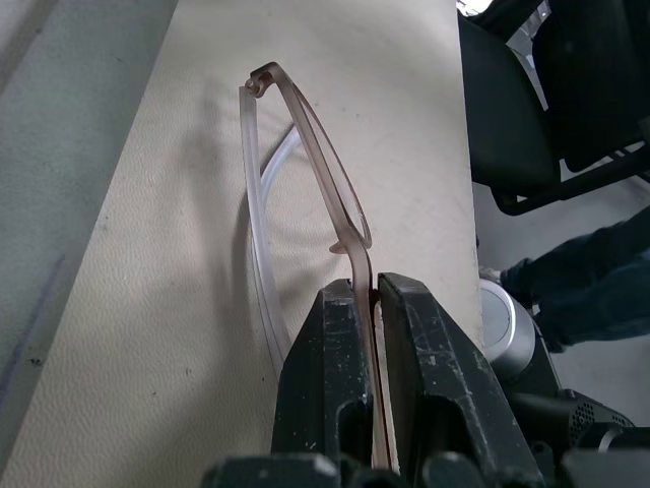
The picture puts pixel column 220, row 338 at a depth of 0.12 m.
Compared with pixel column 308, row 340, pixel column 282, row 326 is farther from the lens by 0.05 m.
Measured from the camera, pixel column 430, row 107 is 0.22 m away.
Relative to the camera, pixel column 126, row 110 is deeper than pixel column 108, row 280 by 0.02 m.
